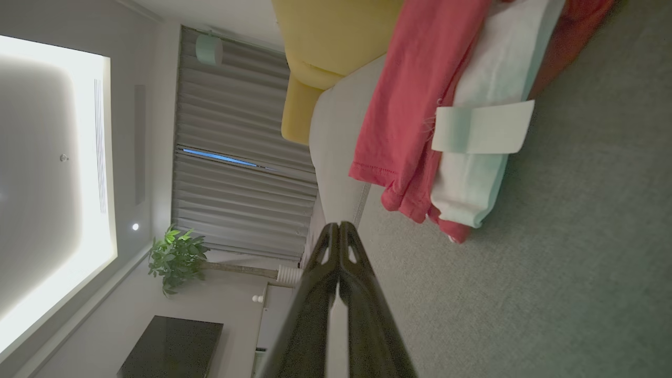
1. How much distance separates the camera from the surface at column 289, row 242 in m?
4.16 m
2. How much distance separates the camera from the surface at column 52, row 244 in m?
2.27 m
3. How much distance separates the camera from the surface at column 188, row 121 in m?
3.38 m
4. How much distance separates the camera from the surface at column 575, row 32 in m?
0.12 m
